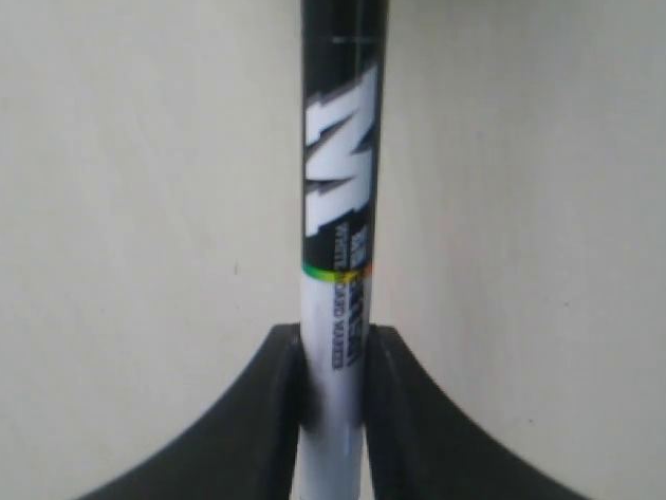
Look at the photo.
Need depth of the point at (x=218, y=76) from the camera. (Unit: cm)

Around 15.6 cm.

is the point at (x=277, y=397) nearer to camera compared to the point at (x=36, y=95)
Yes or no?

Yes.

distance from camera to the point at (x=493, y=337) (cm)?

Around 17.3 cm.

Give the depth of the point at (x=224, y=306) relative to the camera. (Unit: cm)

Around 20.0 cm.

